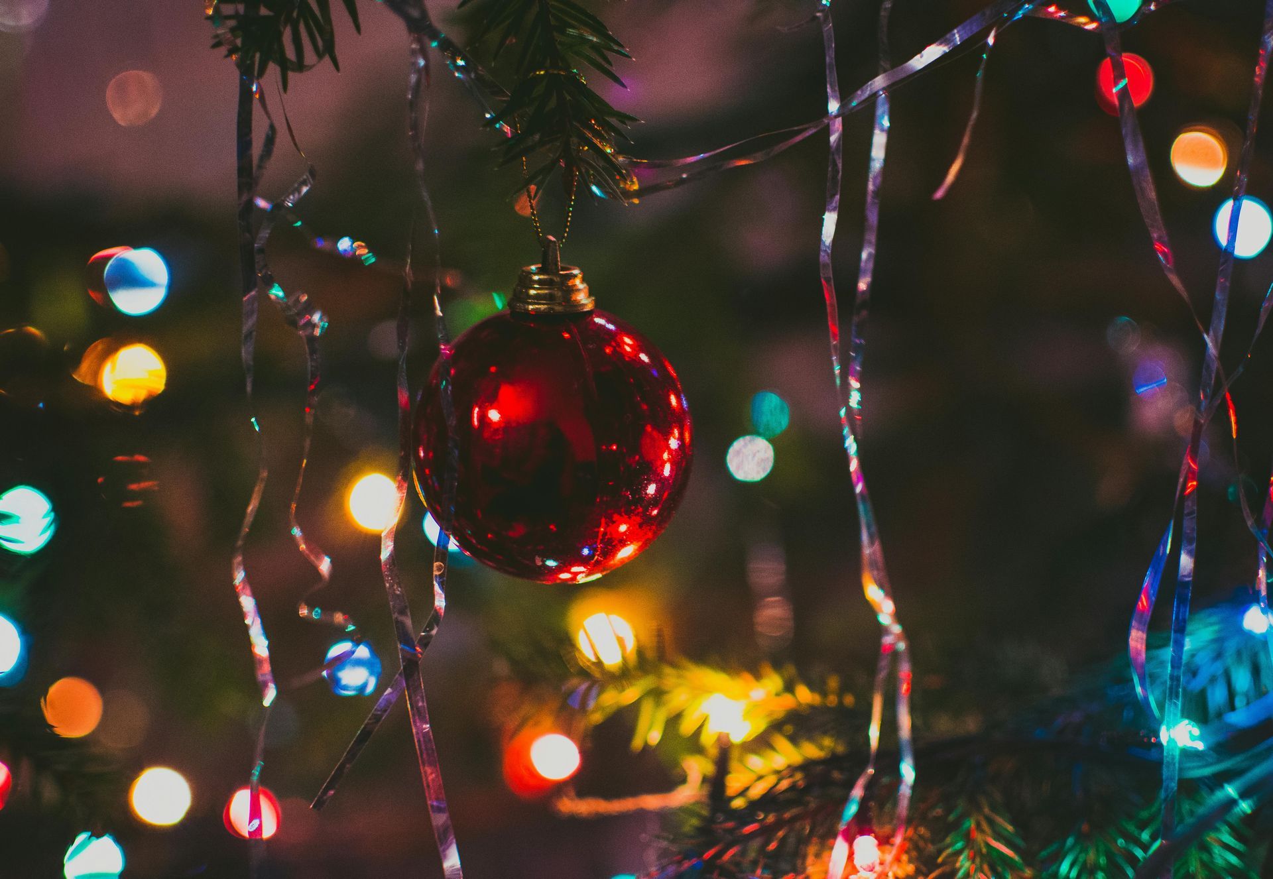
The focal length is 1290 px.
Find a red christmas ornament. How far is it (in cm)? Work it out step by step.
Pixel: (555, 435)
Opposite edges: (550, 239), (557, 581)
Size in pixels = sqrt((557 - 550)^2 + (581 - 239)^2) = 342 px
True size: about 7.3 cm
Distance from the camera = focal length * true size / size in pixels = 1290 * 7.3 / 342 = 27.5 cm
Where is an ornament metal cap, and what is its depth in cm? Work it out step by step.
Pixel: (551, 286)
Opposite edges: (514, 286), (587, 288)
Size in pixels = sqrt((587 - 514)^2 + (288 - 286)^2) = 73 px
True size: about 1.6 cm
Distance from the camera = focal length * true size / size in pixels = 1290 * 1.6 / 73 = 28.3 cm
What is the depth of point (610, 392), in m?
0.27
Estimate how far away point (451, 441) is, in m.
0.27
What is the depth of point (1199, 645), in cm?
36.3
